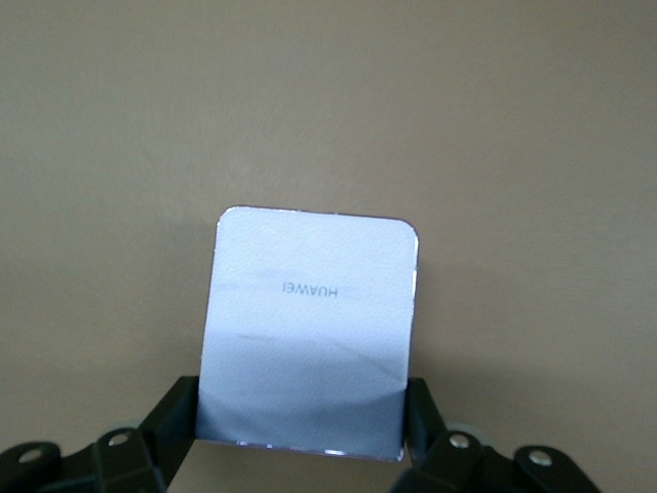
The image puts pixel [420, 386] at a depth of 0.14 metres.
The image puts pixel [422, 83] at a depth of 0.20 metres.
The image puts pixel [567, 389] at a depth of 0.18 metres.
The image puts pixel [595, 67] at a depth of 0.20 metres.
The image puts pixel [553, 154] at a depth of 0.19 metres.
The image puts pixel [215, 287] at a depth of 0.14 metres.
